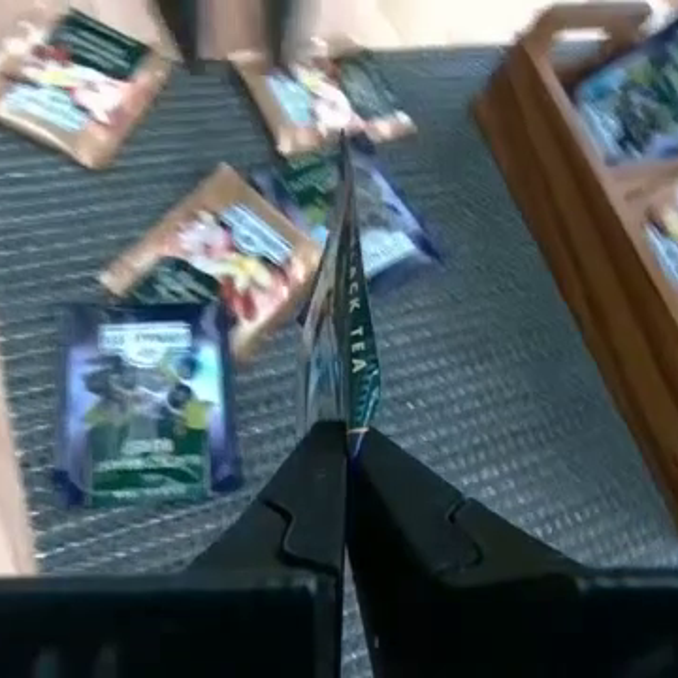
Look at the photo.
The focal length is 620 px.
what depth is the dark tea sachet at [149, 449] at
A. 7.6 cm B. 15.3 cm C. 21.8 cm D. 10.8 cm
C
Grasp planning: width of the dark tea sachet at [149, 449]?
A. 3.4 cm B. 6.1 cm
B
